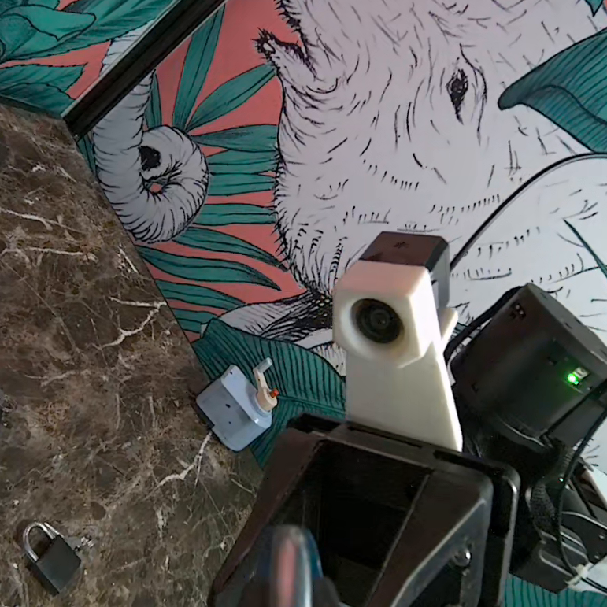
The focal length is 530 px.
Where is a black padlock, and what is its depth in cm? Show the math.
Position in the image: (55, 564)
Endpoints: (23, 531), (73, 581)
Size in pixels = sqrt((73 - 23)^2 + (581 - 531)^2) = 71 px
True size: about 5.3 cm
Depth = focal length * true size / size in pixels = 530 * 5.3 / 71 = 39.6 cm
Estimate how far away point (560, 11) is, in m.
0.64
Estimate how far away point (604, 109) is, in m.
0.63
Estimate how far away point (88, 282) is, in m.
0.64
